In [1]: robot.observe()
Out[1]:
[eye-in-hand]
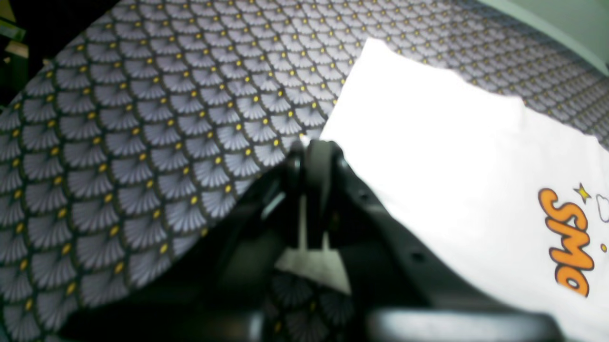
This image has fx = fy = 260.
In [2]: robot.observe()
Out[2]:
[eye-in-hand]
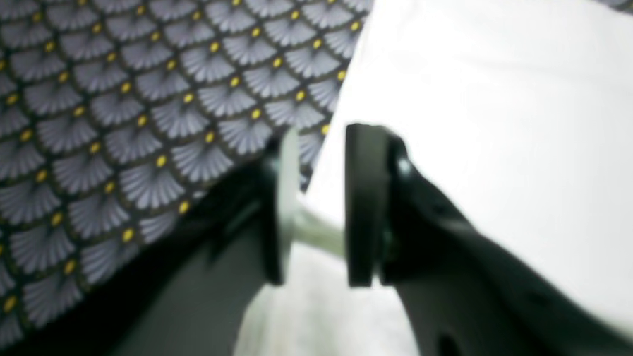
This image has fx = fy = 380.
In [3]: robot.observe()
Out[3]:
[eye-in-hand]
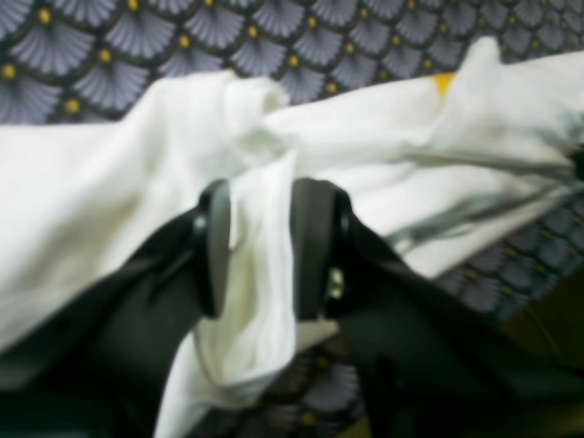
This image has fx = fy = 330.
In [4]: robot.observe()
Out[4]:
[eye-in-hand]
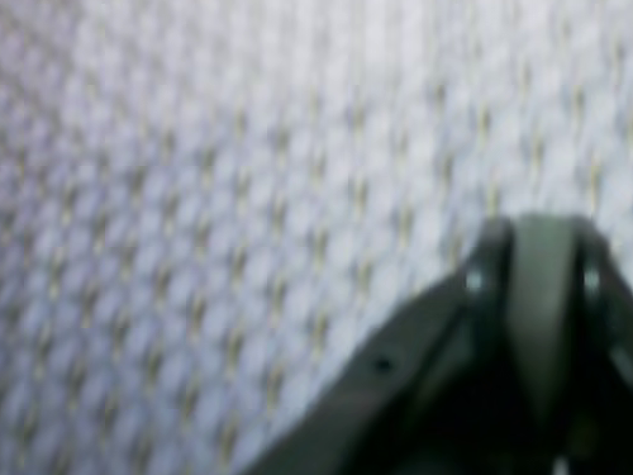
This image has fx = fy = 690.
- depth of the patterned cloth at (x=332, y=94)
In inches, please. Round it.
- 13 inches
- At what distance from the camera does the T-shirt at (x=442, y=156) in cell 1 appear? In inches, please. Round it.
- 11 inches
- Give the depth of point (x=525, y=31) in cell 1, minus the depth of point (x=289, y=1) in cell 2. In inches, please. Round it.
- 9 inches
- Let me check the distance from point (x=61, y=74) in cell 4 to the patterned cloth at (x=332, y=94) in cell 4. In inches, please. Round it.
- 7 inches
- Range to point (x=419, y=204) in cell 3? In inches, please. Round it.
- 7 inches
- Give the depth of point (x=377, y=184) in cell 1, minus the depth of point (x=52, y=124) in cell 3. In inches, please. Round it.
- 5 inches
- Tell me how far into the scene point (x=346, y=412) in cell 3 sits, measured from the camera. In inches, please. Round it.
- 7 inches
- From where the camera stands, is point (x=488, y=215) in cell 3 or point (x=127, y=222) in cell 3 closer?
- Point (x=127, y=222) in cell 3
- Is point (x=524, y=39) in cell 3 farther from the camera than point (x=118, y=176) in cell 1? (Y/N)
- Y
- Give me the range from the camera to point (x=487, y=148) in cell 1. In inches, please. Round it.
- 12 inches
